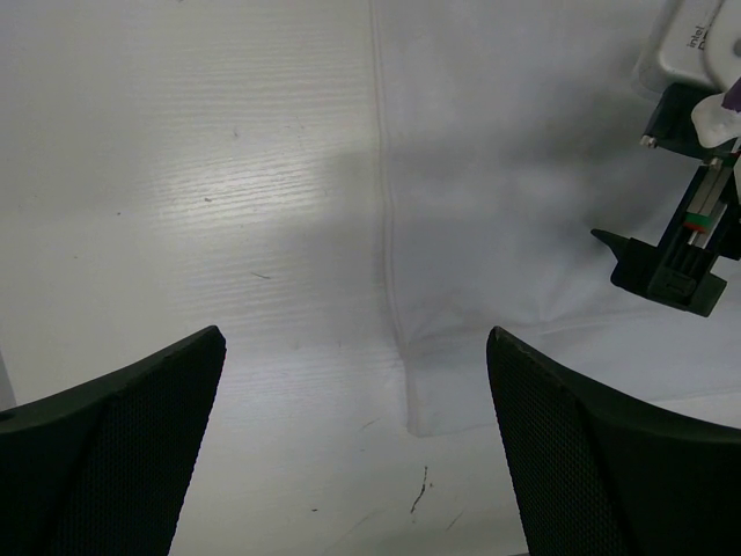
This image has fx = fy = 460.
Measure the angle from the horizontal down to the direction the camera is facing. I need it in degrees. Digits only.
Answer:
78
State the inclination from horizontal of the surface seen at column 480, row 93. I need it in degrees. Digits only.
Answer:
0
